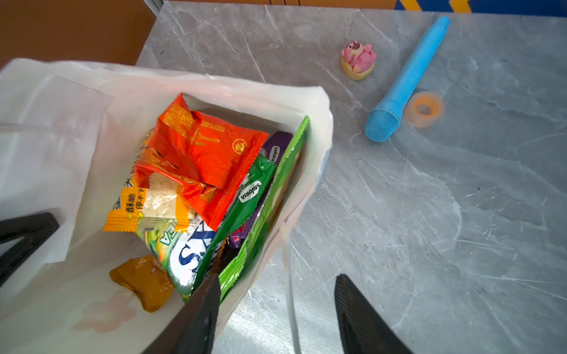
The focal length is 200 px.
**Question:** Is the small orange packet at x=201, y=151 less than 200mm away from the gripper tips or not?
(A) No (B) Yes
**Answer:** B

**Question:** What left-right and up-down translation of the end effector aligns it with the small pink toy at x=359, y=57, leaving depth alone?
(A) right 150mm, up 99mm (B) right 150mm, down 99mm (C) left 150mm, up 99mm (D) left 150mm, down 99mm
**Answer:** A

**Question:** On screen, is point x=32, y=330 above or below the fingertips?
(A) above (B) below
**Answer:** B

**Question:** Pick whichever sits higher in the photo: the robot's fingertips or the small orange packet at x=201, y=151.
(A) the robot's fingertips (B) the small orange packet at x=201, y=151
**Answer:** B

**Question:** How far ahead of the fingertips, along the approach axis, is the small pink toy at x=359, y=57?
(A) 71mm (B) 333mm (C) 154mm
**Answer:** B

